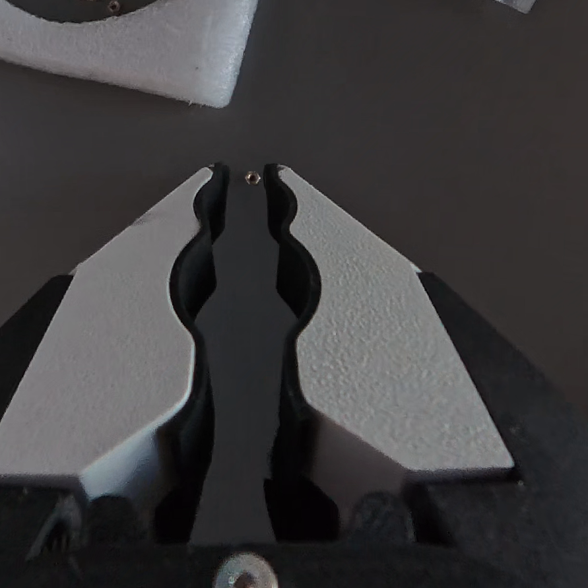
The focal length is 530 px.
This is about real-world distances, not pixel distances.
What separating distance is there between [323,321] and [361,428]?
0.066 ft

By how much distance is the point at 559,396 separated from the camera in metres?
0.079

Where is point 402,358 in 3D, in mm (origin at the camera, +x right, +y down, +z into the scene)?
(16, 9, 83)

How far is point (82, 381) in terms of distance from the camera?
0.249 ft

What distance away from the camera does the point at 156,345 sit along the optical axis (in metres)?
0.082

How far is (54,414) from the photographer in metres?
0.072

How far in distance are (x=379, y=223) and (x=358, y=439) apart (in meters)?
0.099

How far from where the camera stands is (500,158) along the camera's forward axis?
0.161 m

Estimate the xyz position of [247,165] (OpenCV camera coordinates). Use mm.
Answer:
(-15, -40, 158)

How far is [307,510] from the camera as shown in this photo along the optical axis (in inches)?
6.36

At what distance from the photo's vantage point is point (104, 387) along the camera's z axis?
7.6cm

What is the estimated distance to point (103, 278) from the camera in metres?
0.093
